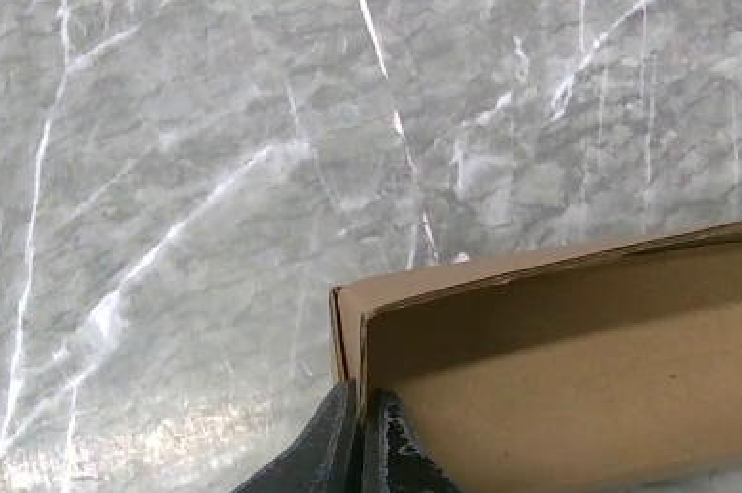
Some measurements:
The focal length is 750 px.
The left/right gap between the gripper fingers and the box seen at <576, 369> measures 4.5 centimetres right.
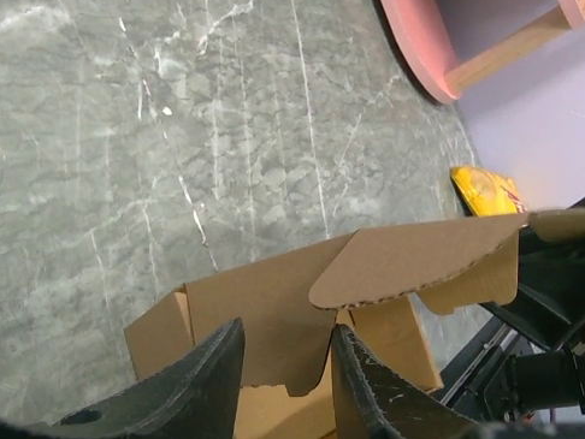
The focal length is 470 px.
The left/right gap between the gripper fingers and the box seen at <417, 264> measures 4.0 centimetres right.
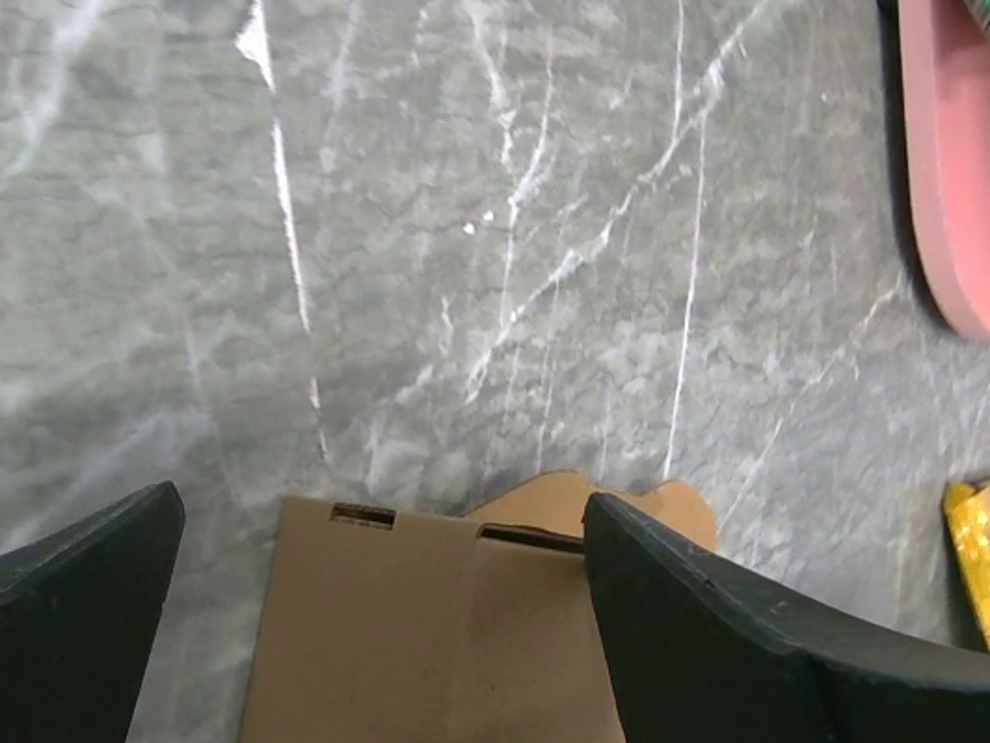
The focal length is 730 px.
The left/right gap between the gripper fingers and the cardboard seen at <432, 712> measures 1.2 centimetres right.
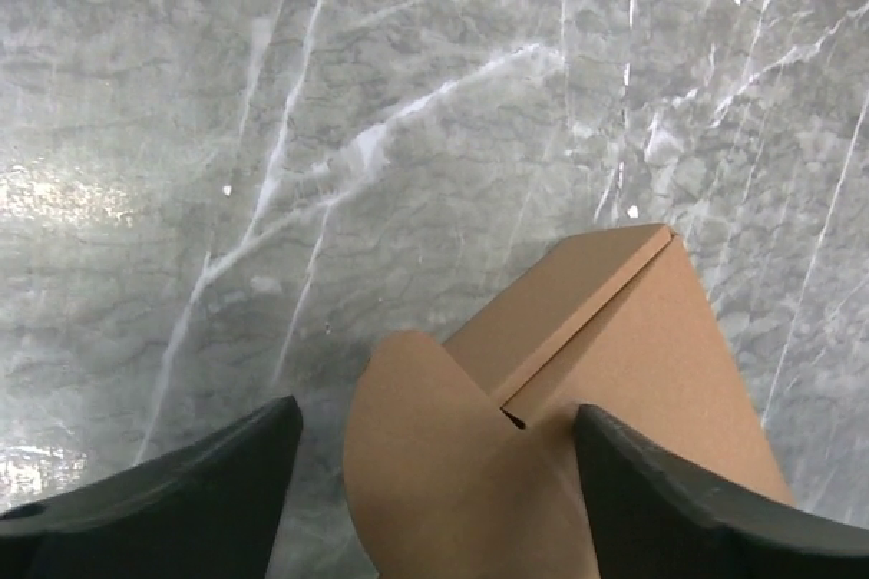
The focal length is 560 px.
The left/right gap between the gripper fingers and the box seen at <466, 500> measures 0.9 centimetres right.
